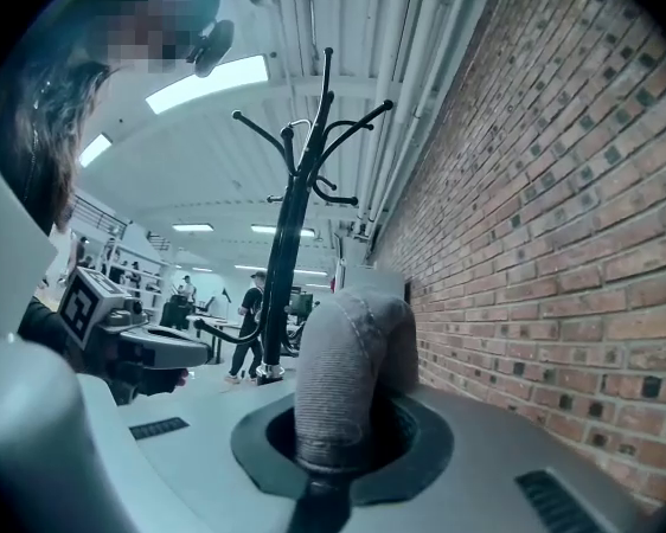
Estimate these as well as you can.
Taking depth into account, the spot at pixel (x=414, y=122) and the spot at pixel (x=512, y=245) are 4ft apart.
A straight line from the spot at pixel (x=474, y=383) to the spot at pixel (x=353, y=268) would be 4ft long.
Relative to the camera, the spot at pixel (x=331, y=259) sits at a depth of 12ft.
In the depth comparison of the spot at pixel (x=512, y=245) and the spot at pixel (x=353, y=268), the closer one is the spot at pixel (x=512, y=245).
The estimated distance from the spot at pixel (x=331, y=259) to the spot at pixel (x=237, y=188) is 7ft.
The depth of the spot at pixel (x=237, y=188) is 9ft.
